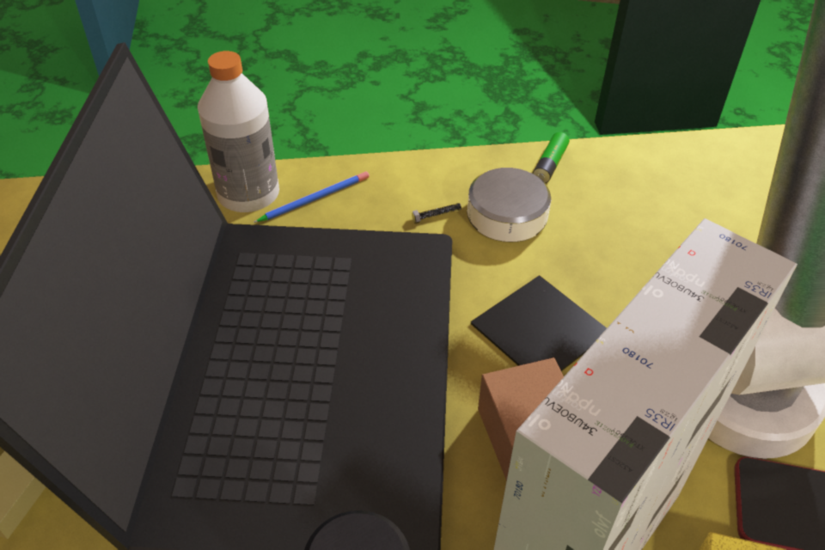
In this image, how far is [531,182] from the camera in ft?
2.821

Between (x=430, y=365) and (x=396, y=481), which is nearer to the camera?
(x=396, y=481)

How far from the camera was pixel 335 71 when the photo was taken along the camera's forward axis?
2.193m

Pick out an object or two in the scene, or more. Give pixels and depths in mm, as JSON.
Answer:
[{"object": "bolt", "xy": [434, 212], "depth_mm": 866}, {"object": "pen", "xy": [313, 197], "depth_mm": 884}]

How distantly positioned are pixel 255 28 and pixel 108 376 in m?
1.895

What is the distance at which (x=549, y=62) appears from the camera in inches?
87.90

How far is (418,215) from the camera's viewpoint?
859mm

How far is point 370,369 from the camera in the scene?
0.724 m

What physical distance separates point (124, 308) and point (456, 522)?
308 mm

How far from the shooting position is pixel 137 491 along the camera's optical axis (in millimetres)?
632

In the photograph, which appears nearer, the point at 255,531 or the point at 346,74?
the point at 255,531

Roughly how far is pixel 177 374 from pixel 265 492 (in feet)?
0.462

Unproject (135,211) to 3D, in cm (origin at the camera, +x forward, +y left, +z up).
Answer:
(68.0, 22.8, 5.2)

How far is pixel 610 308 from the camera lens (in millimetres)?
790

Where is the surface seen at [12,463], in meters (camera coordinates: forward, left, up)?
(0.648, 0.313, -0.148)

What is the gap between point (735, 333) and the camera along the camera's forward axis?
1.393ft

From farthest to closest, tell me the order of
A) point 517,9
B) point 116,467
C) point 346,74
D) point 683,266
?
point 517,9 → point 346,74 → point 116,467 → point 683,266

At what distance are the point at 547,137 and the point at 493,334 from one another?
1334mm
